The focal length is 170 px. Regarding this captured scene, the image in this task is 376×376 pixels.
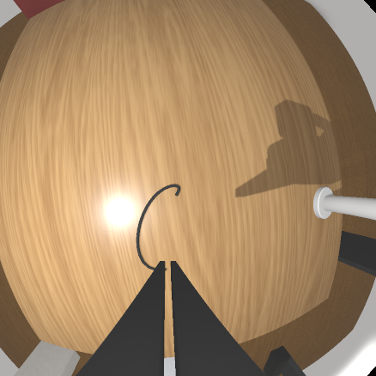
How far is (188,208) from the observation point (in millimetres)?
333

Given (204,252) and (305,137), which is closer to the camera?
(204,252)

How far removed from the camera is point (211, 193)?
34.0 centimetres

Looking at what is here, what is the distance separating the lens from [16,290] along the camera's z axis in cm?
26.1

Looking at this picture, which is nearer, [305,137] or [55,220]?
[55,220]

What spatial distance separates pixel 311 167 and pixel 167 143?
39.0cm

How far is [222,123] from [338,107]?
241.3 cm

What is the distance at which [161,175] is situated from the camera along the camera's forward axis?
32.6cm

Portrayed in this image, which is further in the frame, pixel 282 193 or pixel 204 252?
pixel 282 193

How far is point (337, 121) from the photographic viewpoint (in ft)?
4.620

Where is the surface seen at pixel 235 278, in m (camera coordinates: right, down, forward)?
(0.117, 0.212, 0.349)

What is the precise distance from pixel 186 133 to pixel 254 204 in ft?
0.692

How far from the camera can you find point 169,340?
328mm

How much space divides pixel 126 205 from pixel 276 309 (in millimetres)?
519

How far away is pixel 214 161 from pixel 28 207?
1.517ft

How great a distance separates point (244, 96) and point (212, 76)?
8.9 cm

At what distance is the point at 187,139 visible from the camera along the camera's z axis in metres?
0.333

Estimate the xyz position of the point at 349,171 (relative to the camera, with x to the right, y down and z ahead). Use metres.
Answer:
(2.057, -0.213, 1.429)

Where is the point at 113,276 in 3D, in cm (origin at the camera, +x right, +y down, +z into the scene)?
(-16.3, 19.7, 31.2)

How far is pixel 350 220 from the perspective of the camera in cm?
144.0

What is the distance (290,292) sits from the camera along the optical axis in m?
0.376
